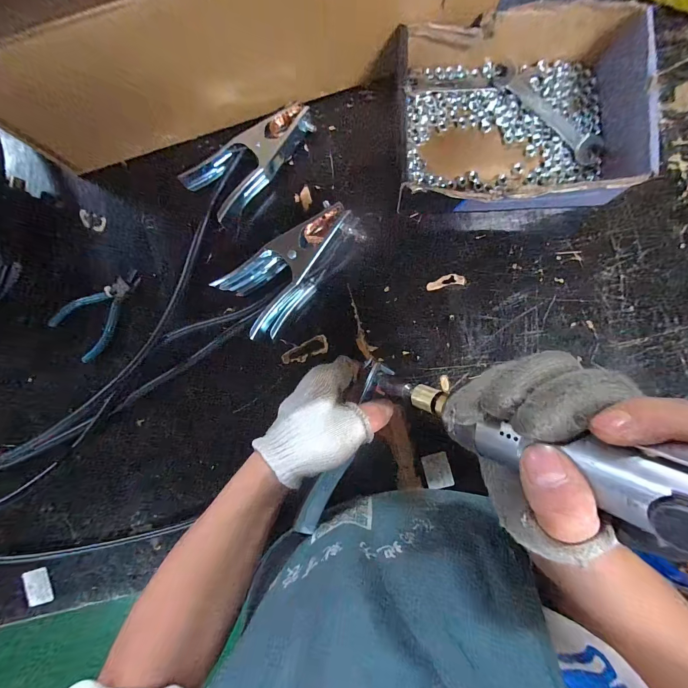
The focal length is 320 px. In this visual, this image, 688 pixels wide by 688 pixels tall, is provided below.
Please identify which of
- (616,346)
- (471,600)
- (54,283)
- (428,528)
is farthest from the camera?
(54,283)

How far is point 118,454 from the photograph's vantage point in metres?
0.385

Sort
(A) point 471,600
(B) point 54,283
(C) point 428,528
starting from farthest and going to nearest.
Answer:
1. (B) point 54,283
2. (C) point 428,528
3. (A) point 471,600

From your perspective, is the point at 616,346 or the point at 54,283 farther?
the point at 54,283

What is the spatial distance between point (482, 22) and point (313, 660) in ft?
1.864

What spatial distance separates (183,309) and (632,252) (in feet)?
1.740

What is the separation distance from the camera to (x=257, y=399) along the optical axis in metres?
0.386

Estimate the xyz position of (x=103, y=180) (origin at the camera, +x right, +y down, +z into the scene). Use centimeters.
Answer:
(-29.7, -20.1, 38.9)

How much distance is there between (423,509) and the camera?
296 mm

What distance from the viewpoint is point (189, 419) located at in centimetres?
39.2

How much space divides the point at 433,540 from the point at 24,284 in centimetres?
56.2

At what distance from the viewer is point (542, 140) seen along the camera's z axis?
366mm

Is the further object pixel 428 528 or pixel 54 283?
pixel 54 283

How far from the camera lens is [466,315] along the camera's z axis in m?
0.371

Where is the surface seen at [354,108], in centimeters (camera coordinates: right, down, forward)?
(1.2, -28.4, 38.0)

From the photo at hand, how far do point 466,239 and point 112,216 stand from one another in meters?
0.433

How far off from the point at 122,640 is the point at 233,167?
1.538ft

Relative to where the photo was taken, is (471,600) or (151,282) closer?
(471,600)

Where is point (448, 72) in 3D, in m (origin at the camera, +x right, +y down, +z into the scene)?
(0.122, -0.318, 0.369)

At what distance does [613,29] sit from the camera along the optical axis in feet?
1.087

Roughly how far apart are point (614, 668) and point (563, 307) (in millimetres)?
311

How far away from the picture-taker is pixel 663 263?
0.361m

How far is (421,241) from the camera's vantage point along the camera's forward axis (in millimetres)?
376
